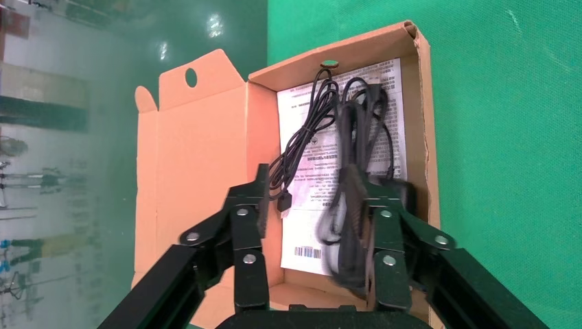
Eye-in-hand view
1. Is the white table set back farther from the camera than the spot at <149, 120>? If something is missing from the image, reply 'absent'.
absent
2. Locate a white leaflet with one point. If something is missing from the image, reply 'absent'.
<309, 227>
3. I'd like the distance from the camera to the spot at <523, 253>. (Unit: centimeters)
Around 21 cm.
